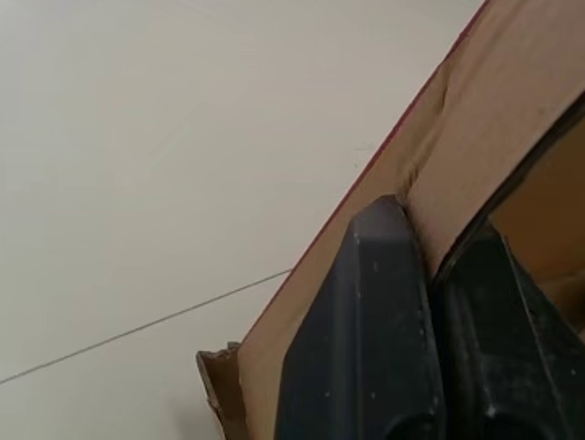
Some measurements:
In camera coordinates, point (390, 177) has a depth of 10.4cm.
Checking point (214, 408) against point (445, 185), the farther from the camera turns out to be point (214, 408).
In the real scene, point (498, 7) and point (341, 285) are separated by 4.4cm, point to point.
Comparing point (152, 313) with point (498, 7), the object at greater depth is point (152, 313).
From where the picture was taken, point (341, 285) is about 7.0cm away.
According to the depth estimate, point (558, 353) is 6.3cm from the camera.
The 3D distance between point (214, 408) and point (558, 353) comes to 17.8cm.
